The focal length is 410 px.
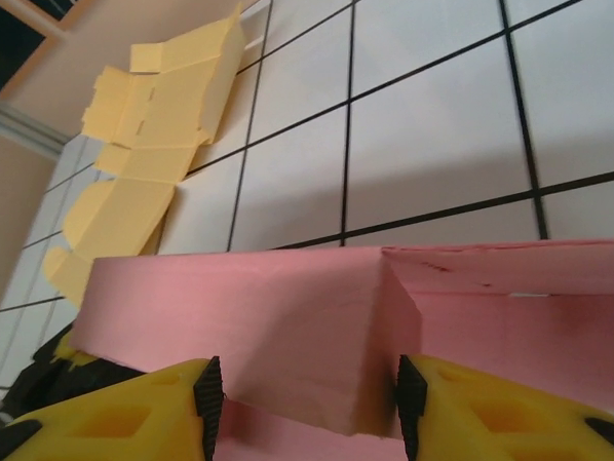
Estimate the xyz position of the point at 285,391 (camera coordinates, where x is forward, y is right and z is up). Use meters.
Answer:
(0.091, -0.005, -0.036)

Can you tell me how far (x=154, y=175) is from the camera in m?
0.421

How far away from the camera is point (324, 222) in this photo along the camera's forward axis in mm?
247

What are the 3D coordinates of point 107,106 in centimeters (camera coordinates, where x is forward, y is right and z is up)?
(50.8, -25.4, 15.8)

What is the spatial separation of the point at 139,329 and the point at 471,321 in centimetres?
13.0

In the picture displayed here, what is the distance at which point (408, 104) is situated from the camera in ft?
0.790

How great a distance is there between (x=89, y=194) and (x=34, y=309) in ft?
0.538

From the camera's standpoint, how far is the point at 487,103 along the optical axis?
208 millimetres

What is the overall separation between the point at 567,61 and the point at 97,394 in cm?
22.6

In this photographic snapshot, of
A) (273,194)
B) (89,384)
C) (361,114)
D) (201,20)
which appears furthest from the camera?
(201,20)

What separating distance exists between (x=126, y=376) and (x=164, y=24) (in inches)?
19.25

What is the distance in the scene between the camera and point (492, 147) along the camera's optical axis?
0.197 meters

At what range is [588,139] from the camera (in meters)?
0.171

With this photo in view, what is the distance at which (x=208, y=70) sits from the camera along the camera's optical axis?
41.7cm

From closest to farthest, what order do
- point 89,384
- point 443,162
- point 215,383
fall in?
1. point 215,383
2. point 89,384
3. point 443,162

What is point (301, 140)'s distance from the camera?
0.292 metres

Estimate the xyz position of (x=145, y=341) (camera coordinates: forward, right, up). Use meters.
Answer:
(0.130, -0.053, -0.036)

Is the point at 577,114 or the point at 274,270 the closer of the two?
the point at 274,270

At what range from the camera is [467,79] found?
22.1 centimetres

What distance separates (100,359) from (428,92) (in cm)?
21.5

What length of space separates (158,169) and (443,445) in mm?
406

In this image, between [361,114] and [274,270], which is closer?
[274,270]

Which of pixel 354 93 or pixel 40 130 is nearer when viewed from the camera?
pixel 354 93
